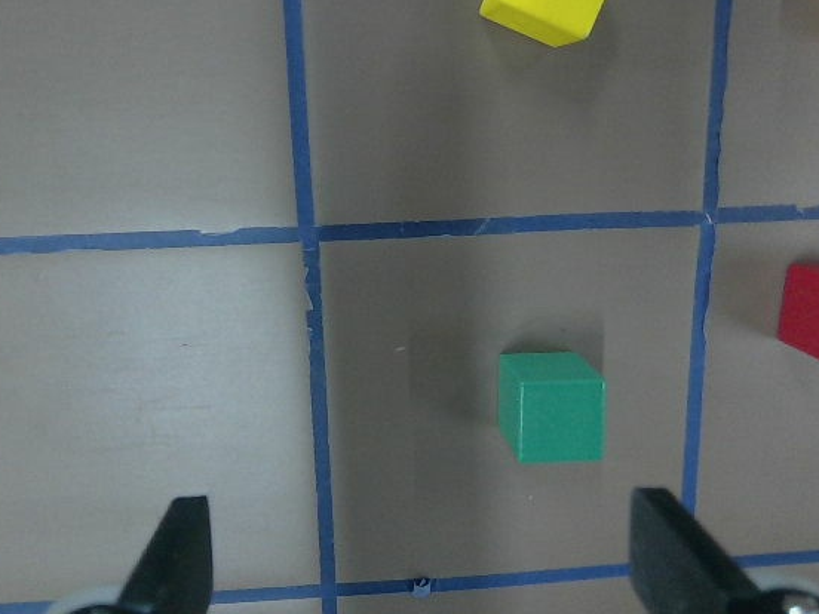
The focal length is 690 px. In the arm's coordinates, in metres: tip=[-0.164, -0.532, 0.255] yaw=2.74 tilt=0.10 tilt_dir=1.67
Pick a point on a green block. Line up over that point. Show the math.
Green block: at (551, 390)
Where the gripper would land: (362, 275)
Error right in the picture ≈ 0.102 m
Error up in the picture ≈ -0.057 m
Picture right, in the arm's axes = (cos(yaw), sin(yaw)) = (cos(2.74), sin(2.74)) = (-0.920, 0.391)
Picture up, in the arm's axes = (-sin(yaw), cos(yaw)) = (-0.391, -0.920)
Move = error right × picture right + error up × picture up = 0.102 × (-0.920, 0.391) + (-0.057) × (-0.391, -0.920) = (-0.072, 0.092) m
Goal = tip + move = (-0.164, -0.532) + (-0.072, 0.092) = (-0.236, -0.440) m
Distance to move = √((-0.072)² + 0.092²) = 0.117 m
Lined up before the move (within 0.02 m)? 0.117 ≥ 0.02, so no
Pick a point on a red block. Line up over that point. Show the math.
Red block: at (807, 294)
Where the gripper would land: (362, 275)
Error right in the picture ≈ 0.266 m
Error up in the picture ≈ -0.013 m
Picture right, in the arm's axes = (cos(yaw), sin(yaw)) = (cos(2.74), sin(2.74)) = (-0.920, 0.391)
Picture up, in the arm's axes = (-sin(yaw), cos(yaw)) = (-0.391, -0.920)
Move = error right × picture right + error up × picture up = 0.266 × (-0.920, 0.391) + (-0.013) × (-0.391, -0.920) = (-0.240, 0.116) m
Goal = tip + move = (-0.164, -0.532) + (-0.240, 0.116) = (-0.404, -0.416) m
Distance to move = √((-0.240)² + 0.116²) = 0.267 m
Lined up before the move (within 0.02 m)? 0.267 ≥ 0.02, so no
